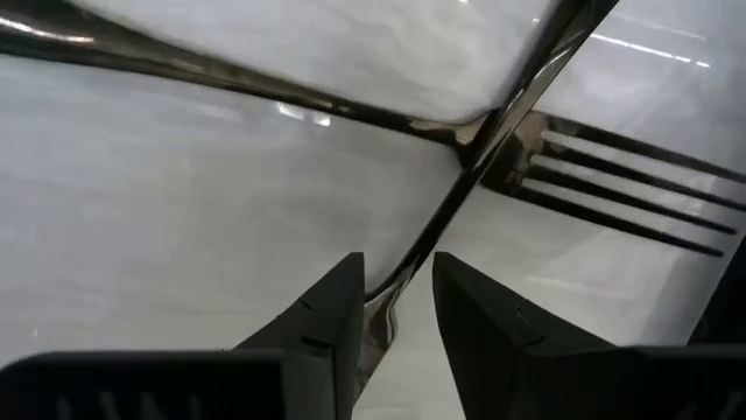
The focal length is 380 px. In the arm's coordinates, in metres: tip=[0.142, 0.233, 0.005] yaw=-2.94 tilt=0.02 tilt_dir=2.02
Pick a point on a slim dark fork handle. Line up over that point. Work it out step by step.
Slim dark fork handle: pixel (401, 274)
Spot straight below the gripper: (408, 260)
Gap right in the picture ≈ -0.002 m
Gap up in the picture ≈ -0.006 m
Picture right, in the arm's axes = (cos(yaw), sin(yaw)) = (cos(-2.94), sin(-2.94)) = (-0.980, -0.200)
Picture up, in the arm's axes = (-sin(yaw), cos(yaw)) = (0.200, -0.980)
Move = gap right × picture right + gap up × picture up = -0.002 × (-0.980, -0.200) + (-0.006) × (0.200, -0.980) = (0.001, 0.006) m
New position = tip + move = (0.142, 0.233) + (0.001, 0.006) = (0.143, 0.239) m
Distance to move = √(0.001² + 0.006²) = 0.006 m
Lined up to begin with (within 0.02 m)? 0.006 < 0.02, so yes
